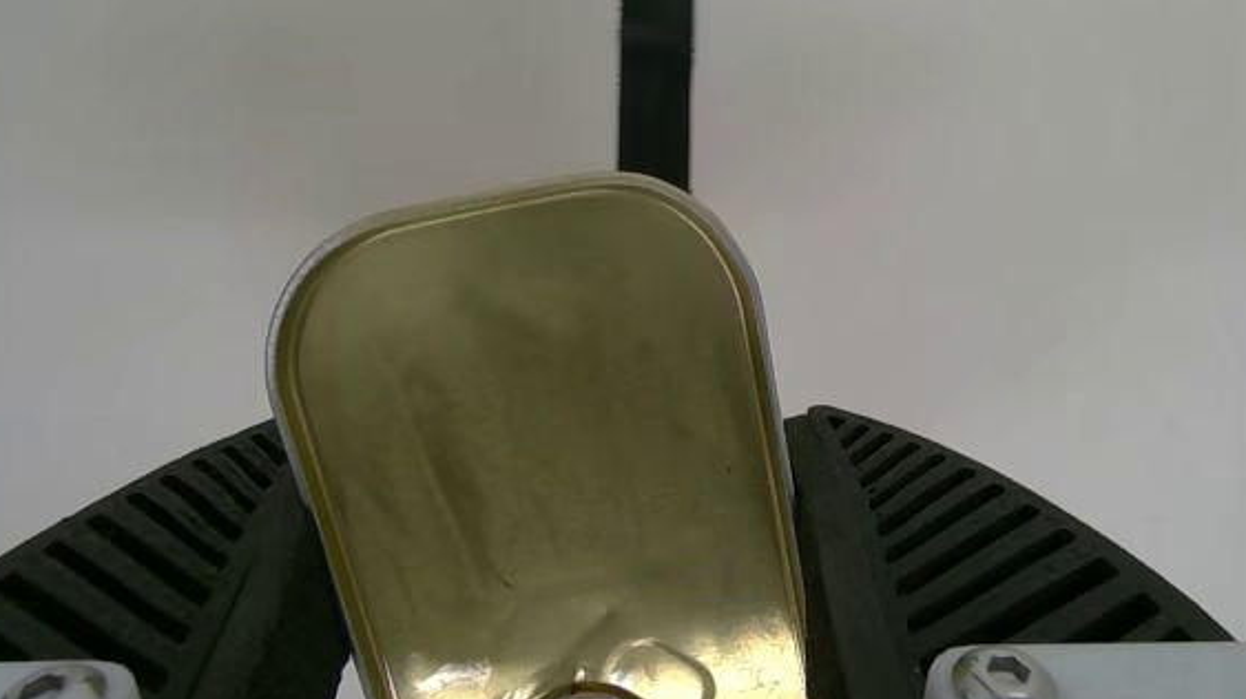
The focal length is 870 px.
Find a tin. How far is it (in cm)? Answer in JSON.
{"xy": [532, 416], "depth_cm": 9.6}
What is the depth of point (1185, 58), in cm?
23.7
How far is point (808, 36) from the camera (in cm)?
22.4
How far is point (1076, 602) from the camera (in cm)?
7.6
